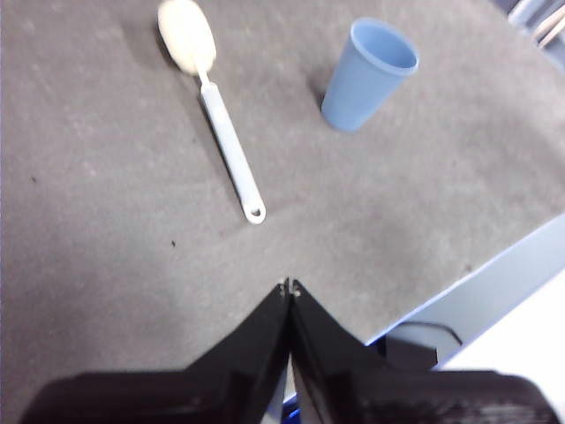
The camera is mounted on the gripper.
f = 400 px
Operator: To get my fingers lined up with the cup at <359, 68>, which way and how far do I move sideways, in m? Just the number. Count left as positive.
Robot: -0.075
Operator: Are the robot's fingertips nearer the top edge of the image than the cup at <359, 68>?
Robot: no
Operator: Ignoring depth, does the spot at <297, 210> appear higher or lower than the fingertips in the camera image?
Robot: higher
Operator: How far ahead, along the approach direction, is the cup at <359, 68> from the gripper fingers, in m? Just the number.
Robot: 0.337
